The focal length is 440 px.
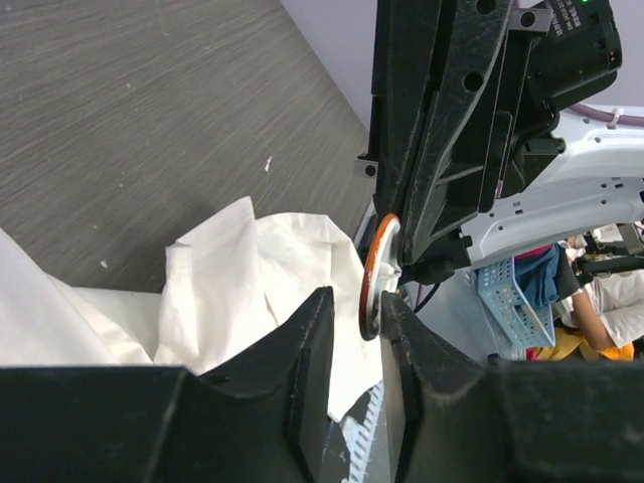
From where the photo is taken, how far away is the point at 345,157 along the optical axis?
0.67 meters

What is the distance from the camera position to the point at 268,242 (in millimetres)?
461

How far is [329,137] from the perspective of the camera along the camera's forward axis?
65.0cm

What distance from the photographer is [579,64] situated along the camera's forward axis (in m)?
0.24

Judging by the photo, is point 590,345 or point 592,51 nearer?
point 592,51

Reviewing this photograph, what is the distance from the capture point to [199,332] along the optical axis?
12.47 inches

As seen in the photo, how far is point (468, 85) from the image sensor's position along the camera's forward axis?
177mm

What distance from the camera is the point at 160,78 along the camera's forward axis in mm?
438

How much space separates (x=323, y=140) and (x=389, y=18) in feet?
1.48

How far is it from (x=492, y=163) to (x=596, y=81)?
0.13m

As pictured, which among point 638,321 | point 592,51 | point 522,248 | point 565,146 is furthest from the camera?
point 638,321

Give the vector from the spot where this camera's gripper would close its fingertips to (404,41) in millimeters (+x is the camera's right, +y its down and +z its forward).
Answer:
(24, -104, 34)

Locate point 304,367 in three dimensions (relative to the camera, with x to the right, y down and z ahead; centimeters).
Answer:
(-0.3, 2.3, 8.1)

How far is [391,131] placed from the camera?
17.4 centimetres

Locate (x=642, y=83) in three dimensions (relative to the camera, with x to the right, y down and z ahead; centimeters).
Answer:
(47.3, -23.5, 59.4)

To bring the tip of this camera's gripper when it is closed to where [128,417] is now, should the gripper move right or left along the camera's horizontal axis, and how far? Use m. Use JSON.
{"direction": "left", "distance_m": 0.025}

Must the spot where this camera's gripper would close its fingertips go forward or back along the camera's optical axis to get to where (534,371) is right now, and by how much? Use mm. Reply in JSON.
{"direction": "back", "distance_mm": 117}

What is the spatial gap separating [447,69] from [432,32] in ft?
0.06

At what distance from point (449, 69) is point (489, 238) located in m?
0.33

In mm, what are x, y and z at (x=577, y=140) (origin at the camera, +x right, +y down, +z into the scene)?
(202, -80, 325)

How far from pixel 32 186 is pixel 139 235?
3.06 inches

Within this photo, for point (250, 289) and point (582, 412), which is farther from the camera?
point (250, 289)

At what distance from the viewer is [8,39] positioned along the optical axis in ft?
1.12

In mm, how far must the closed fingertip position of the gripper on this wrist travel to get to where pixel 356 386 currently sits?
361

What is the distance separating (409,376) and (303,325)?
0.04 m

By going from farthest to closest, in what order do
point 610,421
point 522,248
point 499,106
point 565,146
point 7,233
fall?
point 522,248 → point 565,146 → point 7,233 → point 499,106 → point 610,421

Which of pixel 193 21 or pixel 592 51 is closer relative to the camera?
pixel 592 51
